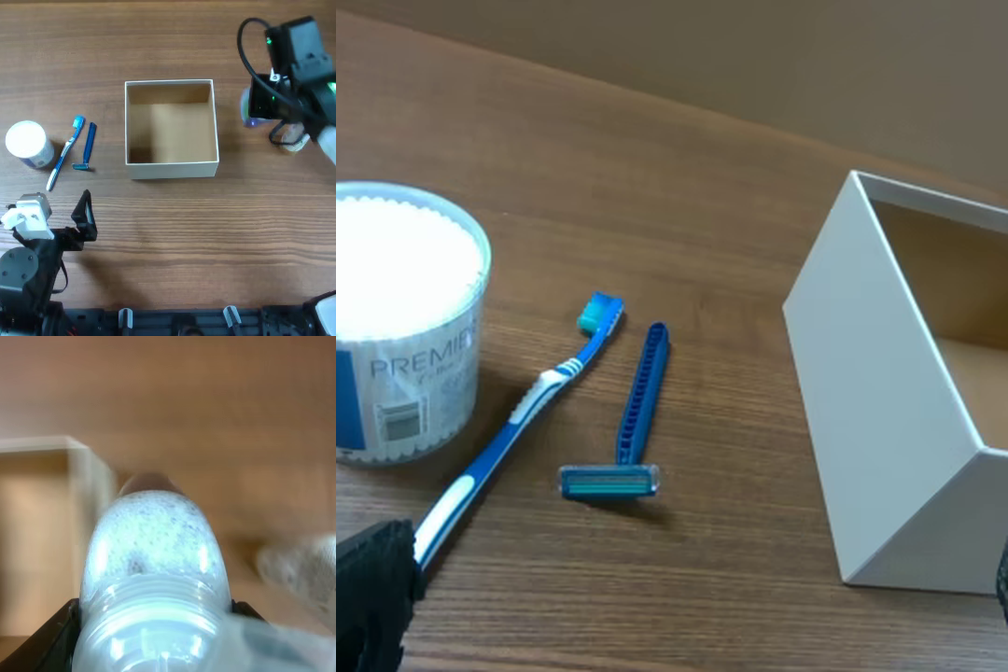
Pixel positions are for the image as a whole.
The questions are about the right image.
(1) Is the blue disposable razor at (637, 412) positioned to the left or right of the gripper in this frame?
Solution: Left
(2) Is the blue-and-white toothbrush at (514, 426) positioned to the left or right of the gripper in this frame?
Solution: Left
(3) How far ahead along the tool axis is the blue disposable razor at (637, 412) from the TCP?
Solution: 6.9 in
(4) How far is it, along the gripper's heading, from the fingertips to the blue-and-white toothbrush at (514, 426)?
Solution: 5.9 in
